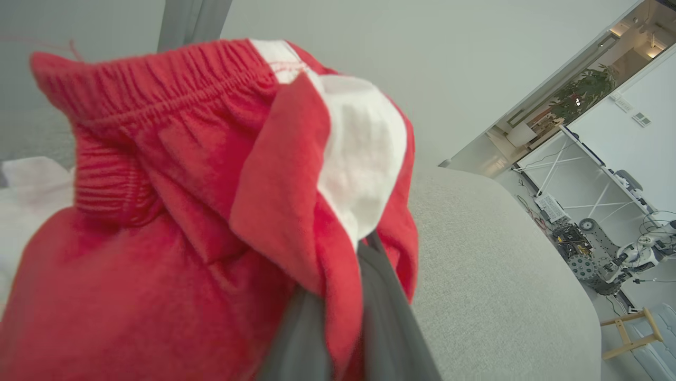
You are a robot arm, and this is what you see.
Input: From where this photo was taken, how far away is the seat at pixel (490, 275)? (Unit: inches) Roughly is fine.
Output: 14 inches
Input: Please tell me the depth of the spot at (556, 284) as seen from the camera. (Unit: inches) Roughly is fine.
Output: 20 inches
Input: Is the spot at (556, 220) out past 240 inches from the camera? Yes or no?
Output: no
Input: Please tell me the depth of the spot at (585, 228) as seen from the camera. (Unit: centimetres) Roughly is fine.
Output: 218 centimetres
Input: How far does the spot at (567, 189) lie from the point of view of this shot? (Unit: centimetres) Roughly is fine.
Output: 265 centimetres
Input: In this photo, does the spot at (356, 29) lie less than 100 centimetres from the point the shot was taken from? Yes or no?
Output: yes
